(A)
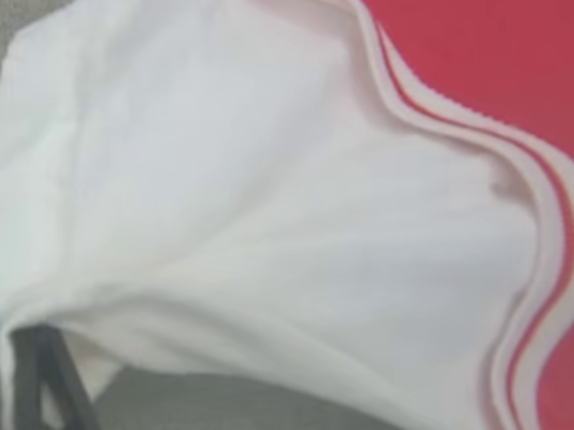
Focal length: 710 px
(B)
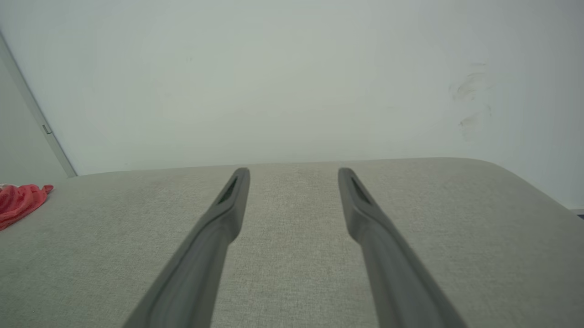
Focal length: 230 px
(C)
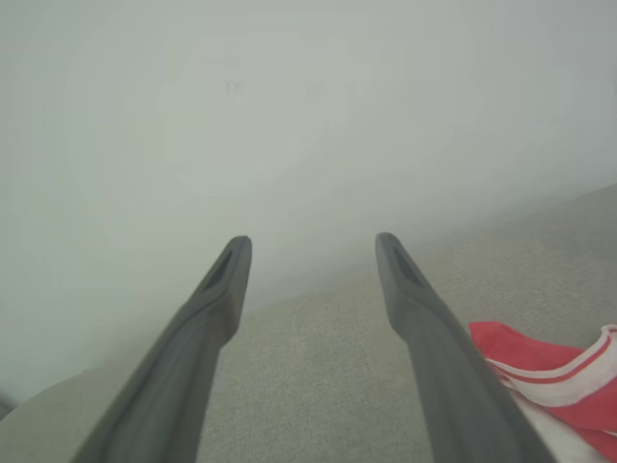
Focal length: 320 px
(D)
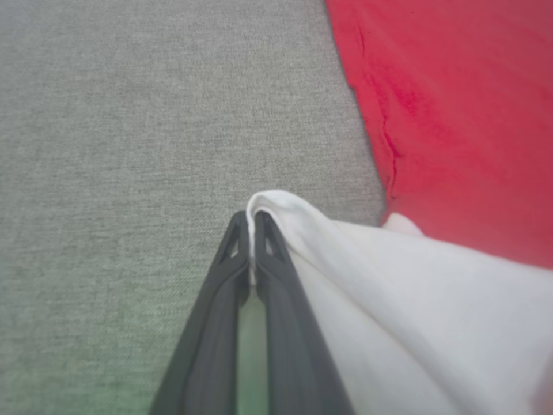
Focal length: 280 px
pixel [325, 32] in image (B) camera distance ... 21.5 inches
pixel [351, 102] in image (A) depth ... 7.3 inches
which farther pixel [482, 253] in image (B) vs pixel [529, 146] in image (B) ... pixel [529, 146] in image (B)
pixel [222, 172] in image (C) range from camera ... 19.4 inches
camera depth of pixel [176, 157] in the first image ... 6.0 inches
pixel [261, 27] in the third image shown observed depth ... 16.3 inches
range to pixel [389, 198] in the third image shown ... 22.2 inches
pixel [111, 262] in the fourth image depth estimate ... 3.9 inches
